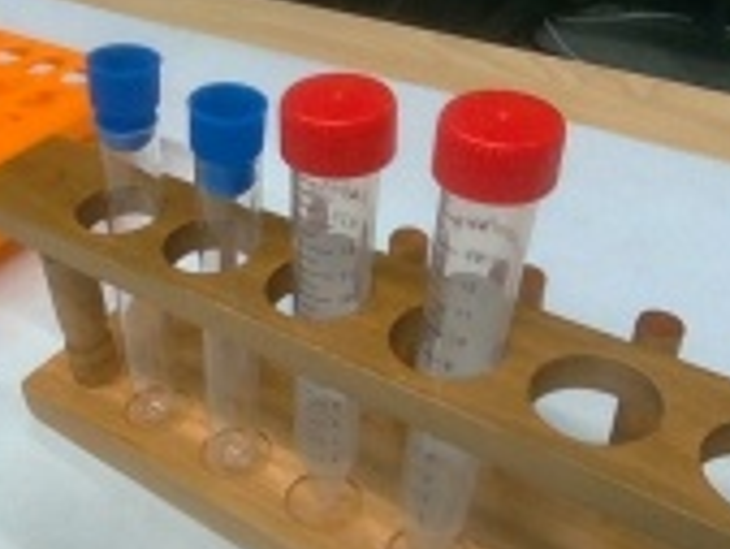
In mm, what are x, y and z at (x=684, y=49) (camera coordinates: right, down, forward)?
(603, -430, 1887)

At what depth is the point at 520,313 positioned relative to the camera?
18.9 centimetres

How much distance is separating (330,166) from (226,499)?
0.373 ft

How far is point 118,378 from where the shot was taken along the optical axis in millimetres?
279

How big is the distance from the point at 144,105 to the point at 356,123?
6.1cm

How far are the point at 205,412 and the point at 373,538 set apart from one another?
0.212ft

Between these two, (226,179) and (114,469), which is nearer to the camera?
(226,179)

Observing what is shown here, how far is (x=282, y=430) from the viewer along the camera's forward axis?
259mm

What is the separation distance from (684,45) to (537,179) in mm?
1899

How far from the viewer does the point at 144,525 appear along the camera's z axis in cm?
25.2

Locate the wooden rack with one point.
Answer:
(464,486)

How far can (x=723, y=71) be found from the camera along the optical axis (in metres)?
1.82

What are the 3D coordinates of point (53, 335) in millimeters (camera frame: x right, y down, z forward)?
(-109, 21, 317)

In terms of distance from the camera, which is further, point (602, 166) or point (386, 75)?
point (386, 75)

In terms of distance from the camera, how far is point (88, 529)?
0.25 meters

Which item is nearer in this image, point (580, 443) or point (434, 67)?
point (580, 443)

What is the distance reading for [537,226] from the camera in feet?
1.18

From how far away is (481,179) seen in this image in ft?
0.50
